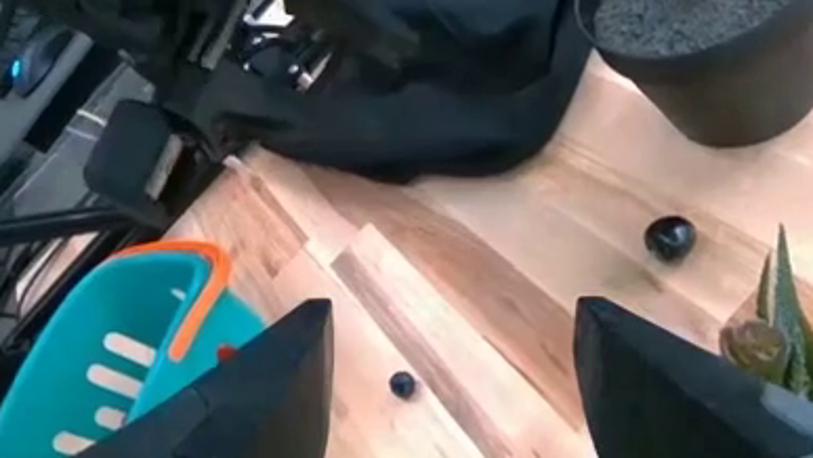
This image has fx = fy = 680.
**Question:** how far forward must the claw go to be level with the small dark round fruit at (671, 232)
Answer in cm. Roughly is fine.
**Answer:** That'd be 23 cm.

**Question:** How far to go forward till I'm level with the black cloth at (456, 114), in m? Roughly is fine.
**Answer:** 0.38 m.

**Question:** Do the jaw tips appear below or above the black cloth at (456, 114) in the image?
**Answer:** In the image, the jaw tips are below the black cloth at (456, 114).

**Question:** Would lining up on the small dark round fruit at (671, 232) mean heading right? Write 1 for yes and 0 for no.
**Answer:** 1

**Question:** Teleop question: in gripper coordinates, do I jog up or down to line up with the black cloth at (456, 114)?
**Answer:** To aim directly at the black cloth at (456, 114), the end effector must shift, in its own frame, down.

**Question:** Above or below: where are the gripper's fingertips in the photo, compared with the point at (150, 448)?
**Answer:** In the photo, the gripper's fingertips are above the point at (150, 448).

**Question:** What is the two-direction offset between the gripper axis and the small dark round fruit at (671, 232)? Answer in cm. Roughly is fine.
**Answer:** Move the gripper 13 cm right and 8 cm down.

